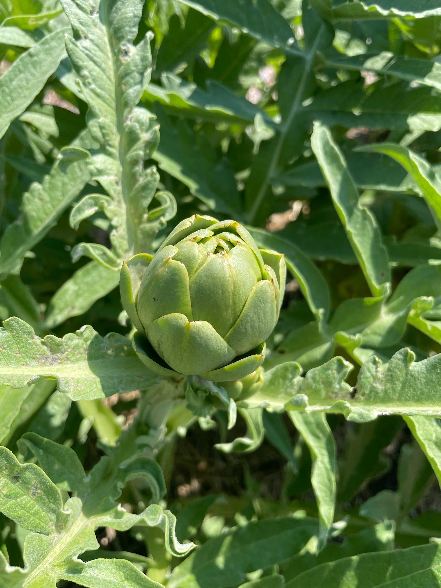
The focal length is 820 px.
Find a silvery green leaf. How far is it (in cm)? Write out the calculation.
Location: (352, 212)
Opposite edges: (316, 124), (386, 292)
Span in the image = sqrt((386 - 316)^2 + (292 - 124)^2) = 182 px
Real span: about 11.8 cm
Depth = focal length * real span / span in the image = 820 * 11.8 / 182 = 53.2 cm
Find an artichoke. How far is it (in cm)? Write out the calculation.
Location: (203, 300)
Opposite edges: (150, 368), (251, 237)
Span in the image = sqrt((251 - 150)^2 + (368 - 237)^2) = 165 px
Real span: about 8.6 cm
Depth = focal length * real span / span in the image = 820 * 8.6 / 165 = 42.7 cm
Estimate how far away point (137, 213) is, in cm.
50.0
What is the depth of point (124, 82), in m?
0.486
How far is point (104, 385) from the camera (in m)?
0.446
